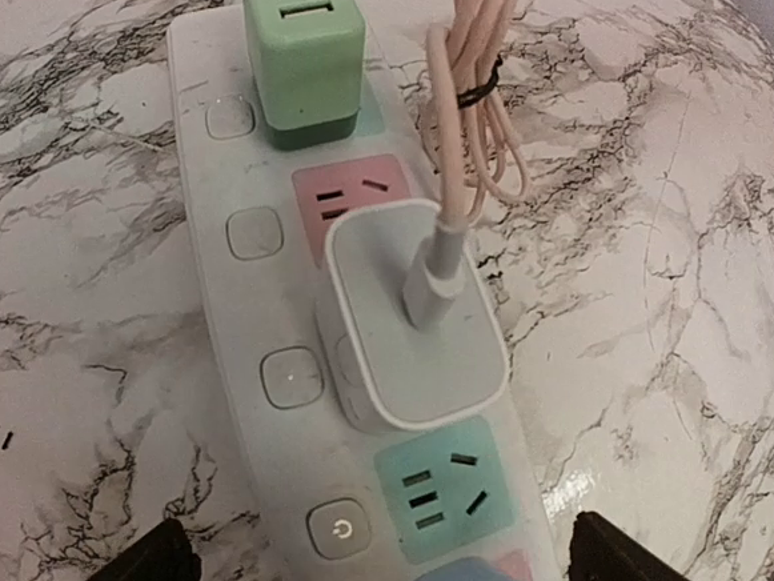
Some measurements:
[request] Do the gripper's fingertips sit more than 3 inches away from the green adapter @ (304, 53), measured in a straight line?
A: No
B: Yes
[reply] B
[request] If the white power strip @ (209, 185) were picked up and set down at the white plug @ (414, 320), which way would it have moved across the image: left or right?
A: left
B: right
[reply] B
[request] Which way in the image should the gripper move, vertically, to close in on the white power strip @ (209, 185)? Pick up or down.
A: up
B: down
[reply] A
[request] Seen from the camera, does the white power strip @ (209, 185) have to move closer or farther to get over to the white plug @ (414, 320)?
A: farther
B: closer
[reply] B
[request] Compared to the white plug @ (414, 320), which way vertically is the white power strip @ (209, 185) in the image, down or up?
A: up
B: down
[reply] A
